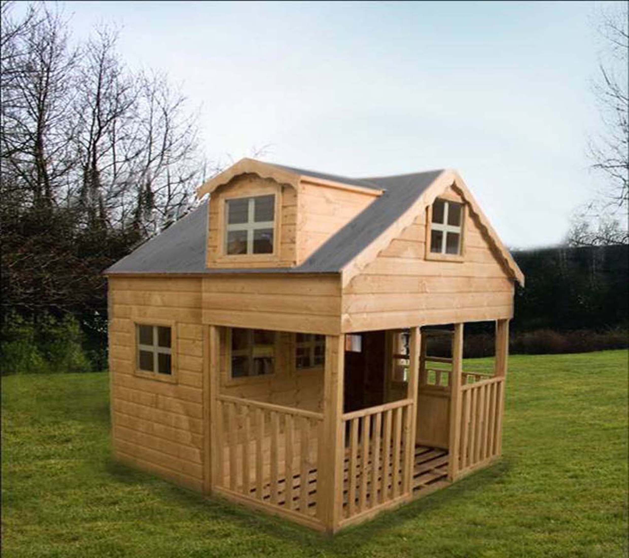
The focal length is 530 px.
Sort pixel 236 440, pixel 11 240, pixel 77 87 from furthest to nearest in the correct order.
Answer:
1. pixel 236 440
2. pixel 77 87
3. pixel 11 240

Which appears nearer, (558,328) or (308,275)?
(308,275)

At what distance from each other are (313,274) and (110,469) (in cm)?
368

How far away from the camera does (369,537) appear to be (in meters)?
4.94

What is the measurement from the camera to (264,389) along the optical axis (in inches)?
259

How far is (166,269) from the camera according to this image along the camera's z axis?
6215mm

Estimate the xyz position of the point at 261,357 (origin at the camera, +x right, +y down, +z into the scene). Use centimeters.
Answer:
(-66, 98, 655)

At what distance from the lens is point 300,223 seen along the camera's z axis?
5.05 meters

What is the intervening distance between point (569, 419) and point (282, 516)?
7022 mm

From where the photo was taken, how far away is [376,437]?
5.40m

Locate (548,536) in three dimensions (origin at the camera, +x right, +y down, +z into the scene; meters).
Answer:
(2.32, 2.55, 5.24)

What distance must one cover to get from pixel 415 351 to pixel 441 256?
1.17 m

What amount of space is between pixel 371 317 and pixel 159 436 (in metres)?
3.14

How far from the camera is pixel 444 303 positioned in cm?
628

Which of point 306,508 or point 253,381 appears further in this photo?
point 253,381

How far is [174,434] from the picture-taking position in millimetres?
6250

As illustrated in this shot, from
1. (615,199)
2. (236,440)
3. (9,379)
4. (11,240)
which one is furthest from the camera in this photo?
(615,199)

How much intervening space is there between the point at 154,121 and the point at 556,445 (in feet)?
25.2

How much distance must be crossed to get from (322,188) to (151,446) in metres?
3.80

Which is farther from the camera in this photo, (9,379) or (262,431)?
(262,431)

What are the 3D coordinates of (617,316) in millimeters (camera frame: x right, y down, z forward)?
(7515, 933, 13109)

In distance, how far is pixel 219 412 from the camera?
19.3ft

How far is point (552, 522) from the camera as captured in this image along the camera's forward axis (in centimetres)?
560
